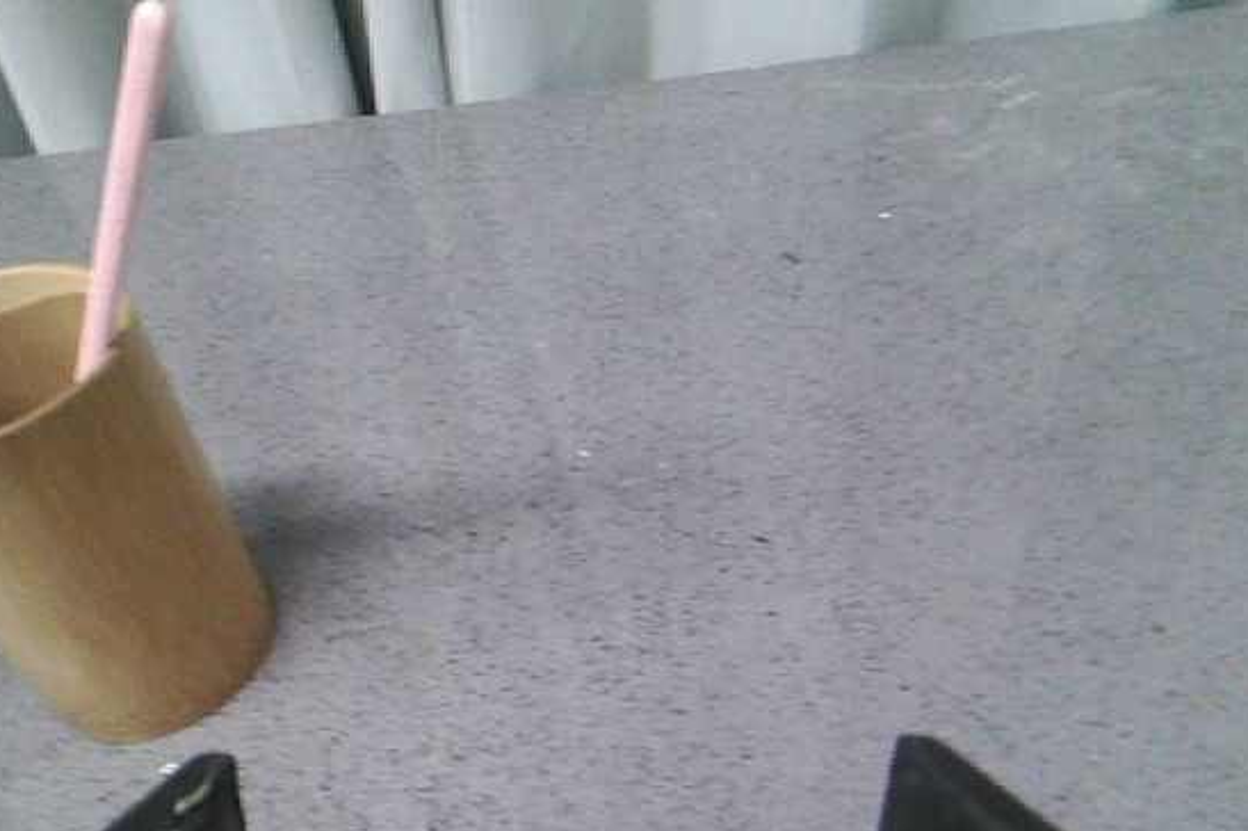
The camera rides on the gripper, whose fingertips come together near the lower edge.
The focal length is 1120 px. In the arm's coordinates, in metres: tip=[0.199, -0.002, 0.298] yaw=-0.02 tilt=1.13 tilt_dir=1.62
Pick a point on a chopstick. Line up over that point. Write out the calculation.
Chopstick: at (124, 186)
Going straight down, the gripper lands: below the image
Offset right in the image ≈ -0.105 m
Offset up in the image ≈ 0.177 m
Image right, in the arm's axes = (cos(yaw), sin(yaw)) = (cos(-0.02), sin(-0.02)) = (1.000, -0.020)
Image up, in the arm's axes = (-sin(yaw), cos(yaw)) = (0.020, 1.000)
Move = offset right * image right + offset up * image up = -0.105 * (1.000, -0.020) + 0.177 * (0.020, 1.000) = (-0.101, 0.179) m
Goal = tip + move = (0.199, -0.002) + (-0.101, 0.179) = (0.098, 0.177) m
Distance to move = sqrt((-0.101)^2 + 0.179^2) = 0.206 m
Already lined up (within 0.02 m)? 0.206 >= 0.02, so no
